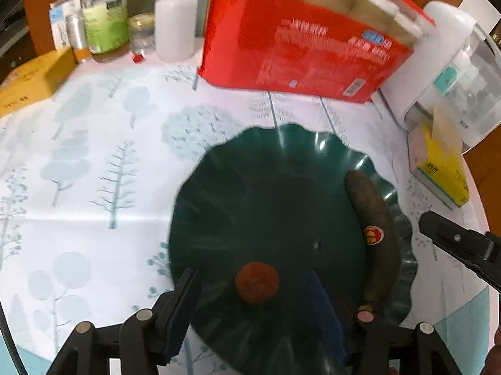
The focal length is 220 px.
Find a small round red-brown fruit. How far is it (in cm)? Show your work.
Pixel: (256, 283)
Edges: (237, 291), (277, 272)
Span in the image = √((277 − 237)² + (291 − 272)²) = 44 px
True span ≈ 3.2 cm
Distance = focal length × true span ÷ span in the image = 220 × 3.2 ÷ 44 = 16.0 cm
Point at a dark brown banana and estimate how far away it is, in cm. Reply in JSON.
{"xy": [378, 239], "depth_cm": 18.4}
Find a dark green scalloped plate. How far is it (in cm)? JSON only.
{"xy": [272, 203], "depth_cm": 20.0}
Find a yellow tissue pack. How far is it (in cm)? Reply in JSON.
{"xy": [440, 174], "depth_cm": 24.7}
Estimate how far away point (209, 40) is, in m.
0.19
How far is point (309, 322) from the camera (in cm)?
16.9
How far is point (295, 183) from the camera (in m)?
0.21
